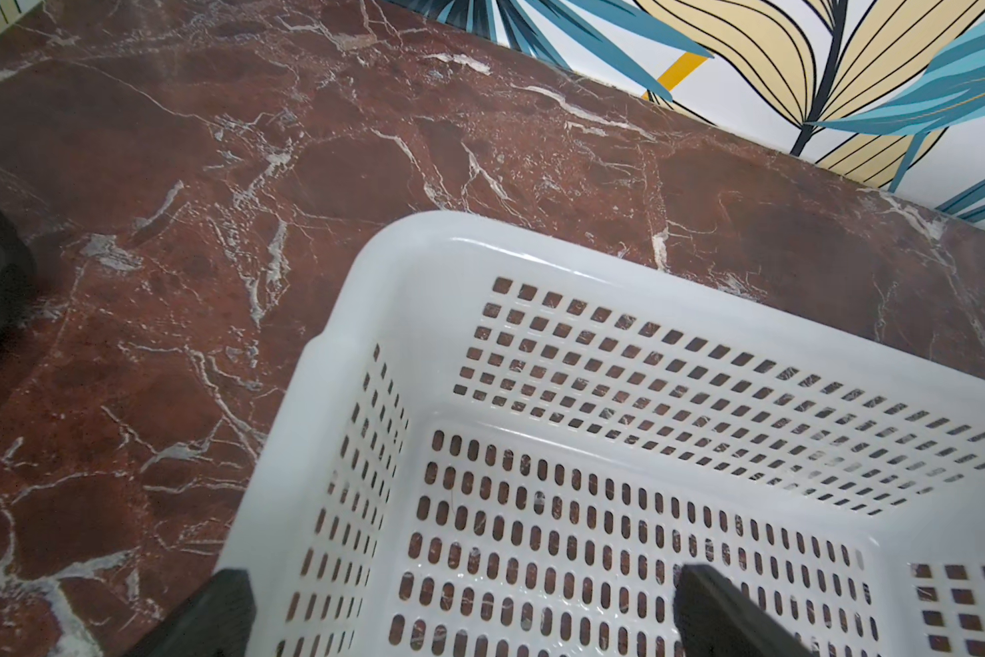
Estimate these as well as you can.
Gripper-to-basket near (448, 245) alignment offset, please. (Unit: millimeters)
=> 5 mm left, 41 mm up
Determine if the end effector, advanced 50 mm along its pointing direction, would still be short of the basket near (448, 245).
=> yes
